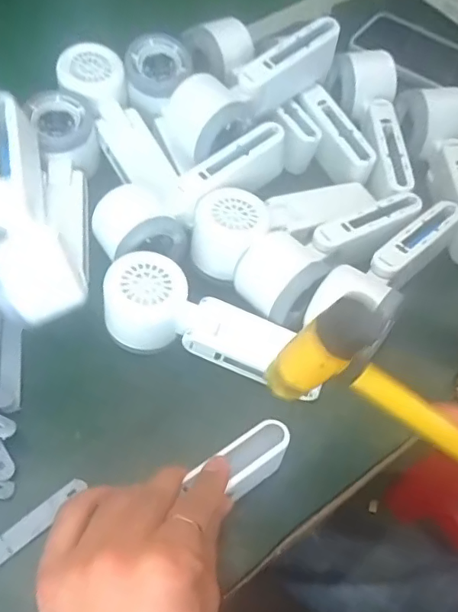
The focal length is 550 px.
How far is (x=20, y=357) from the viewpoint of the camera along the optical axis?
1.271ft

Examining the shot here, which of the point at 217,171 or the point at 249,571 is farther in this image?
the point at 217,171

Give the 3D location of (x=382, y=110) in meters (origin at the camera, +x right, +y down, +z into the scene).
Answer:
(0.131, -0.163, 0.510)

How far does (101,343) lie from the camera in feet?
1.33

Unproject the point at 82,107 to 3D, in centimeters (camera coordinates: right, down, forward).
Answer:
(-12.1, -15.8, 48.2)

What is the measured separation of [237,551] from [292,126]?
1.158 ft

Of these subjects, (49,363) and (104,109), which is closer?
(49,363)

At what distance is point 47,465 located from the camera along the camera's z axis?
0.36m

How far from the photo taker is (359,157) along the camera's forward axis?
0.48 m

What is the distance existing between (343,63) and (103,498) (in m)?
0.43

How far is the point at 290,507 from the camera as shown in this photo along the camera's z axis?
0.34 m

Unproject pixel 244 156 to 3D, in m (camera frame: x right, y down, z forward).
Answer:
(0.011, -0.110, 0.443)

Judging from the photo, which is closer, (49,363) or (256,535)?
(256,535)

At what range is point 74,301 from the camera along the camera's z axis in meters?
0.38

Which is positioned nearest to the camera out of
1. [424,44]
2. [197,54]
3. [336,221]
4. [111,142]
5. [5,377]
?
[5,377]

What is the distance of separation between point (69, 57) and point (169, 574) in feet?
1.46

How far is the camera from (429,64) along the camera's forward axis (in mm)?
652

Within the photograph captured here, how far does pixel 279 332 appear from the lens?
0.39 meters

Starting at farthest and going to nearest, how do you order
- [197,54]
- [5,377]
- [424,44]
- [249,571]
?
[424,44] > [197,54] > [5,377] > [249,571]

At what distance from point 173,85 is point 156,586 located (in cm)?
42.4

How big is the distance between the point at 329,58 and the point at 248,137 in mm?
121

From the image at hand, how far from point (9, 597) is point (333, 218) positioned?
0.36m

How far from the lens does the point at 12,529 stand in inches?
12.68
